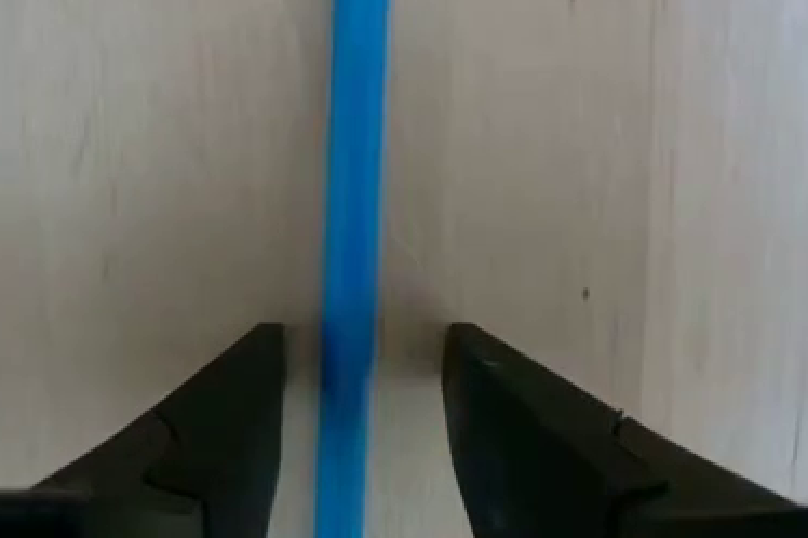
In the end effector's own frame, reaching the blue pencil at (359, 96) takes a move of 0.002 m to the left, 0.040 m up and 0.001 m forward.
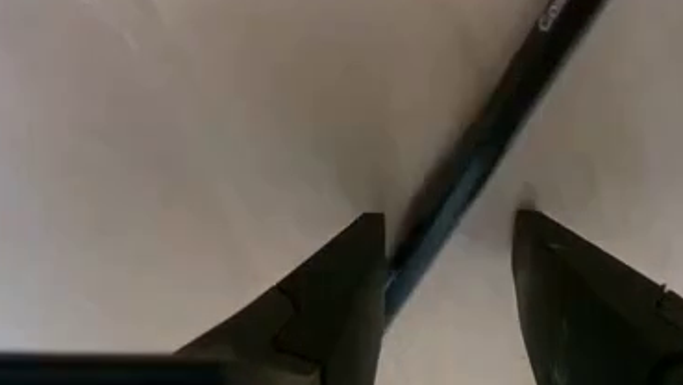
In the end effector's own frame, reaching the dark pen at (580, 0) takes a move of 0.015 m to the right, 0.044 m up and 0.011 m back.
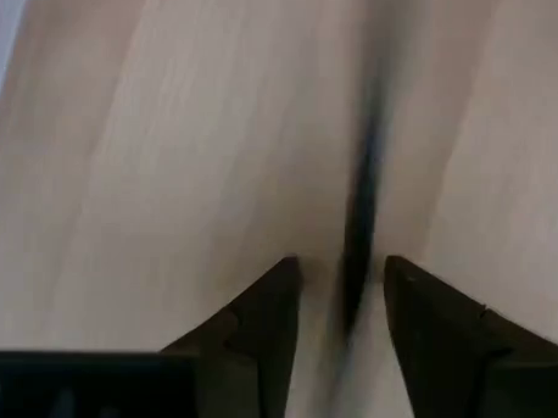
In the end effector's own frame, reaching the dark pen at (363, 188) takes a move of 0.007 m to the right, 0.022 m up and 0.006 m forward.
